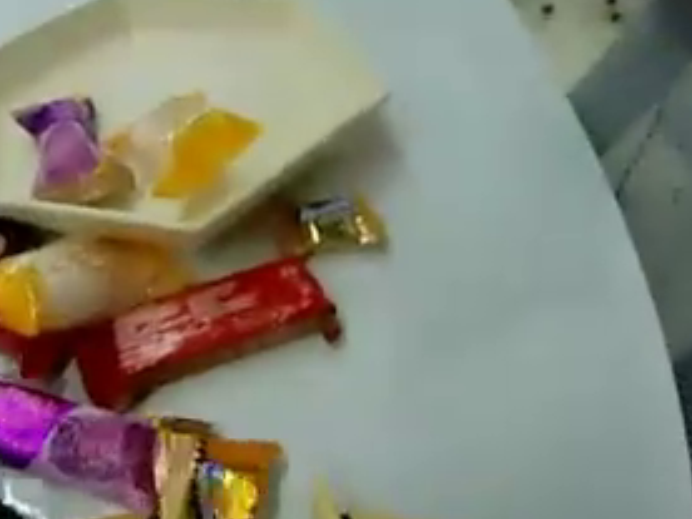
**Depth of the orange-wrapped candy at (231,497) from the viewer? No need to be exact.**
Somewhere near 13 centimetres.

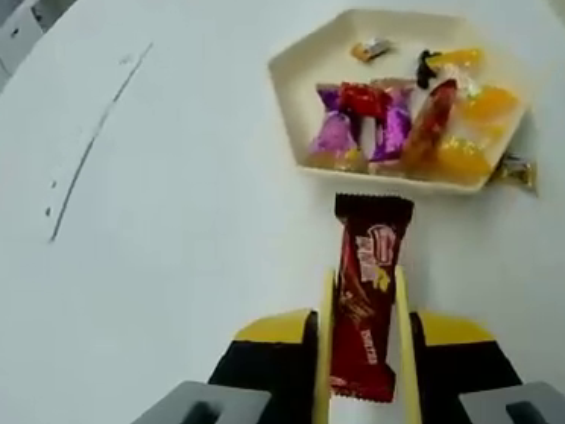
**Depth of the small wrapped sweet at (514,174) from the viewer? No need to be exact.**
Somewhere near 19 centimetres.

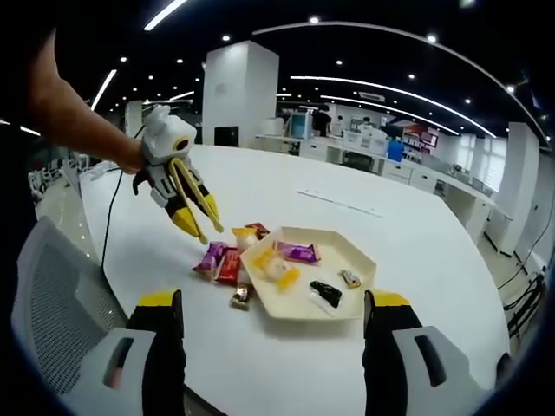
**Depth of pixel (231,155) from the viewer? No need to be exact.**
Somewhere near 114 centimetres.

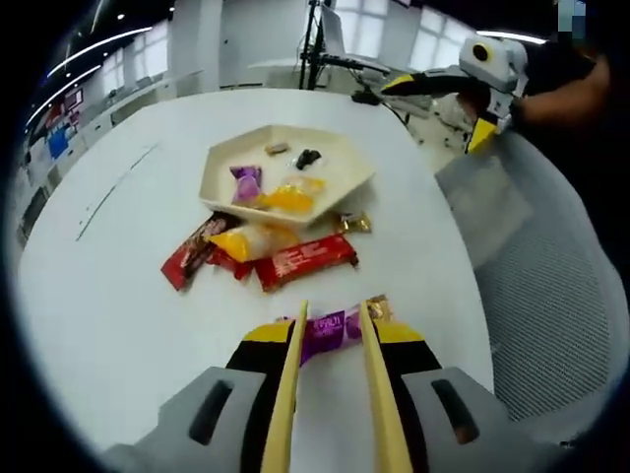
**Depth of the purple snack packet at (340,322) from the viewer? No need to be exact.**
Somewhere near 14 centimetres.

